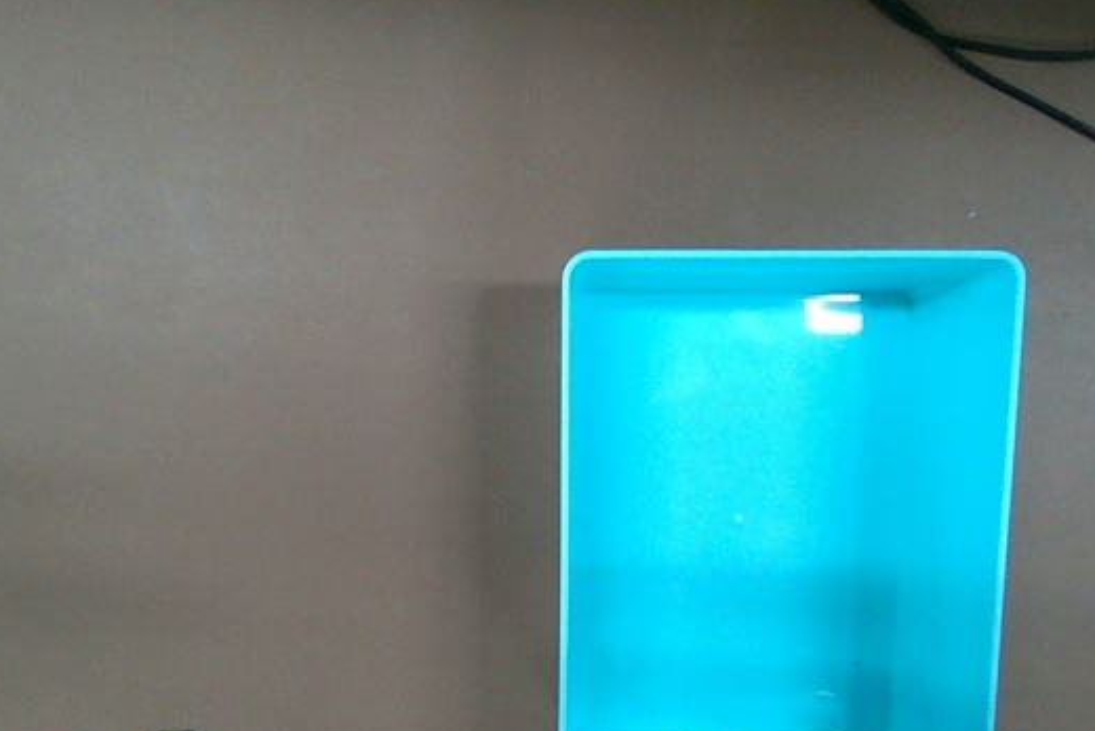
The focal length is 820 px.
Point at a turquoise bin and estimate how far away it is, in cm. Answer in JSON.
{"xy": [790, 420], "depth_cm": 52.9}
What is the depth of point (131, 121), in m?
0.521
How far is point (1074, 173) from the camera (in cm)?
51.0
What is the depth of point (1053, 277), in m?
0.517
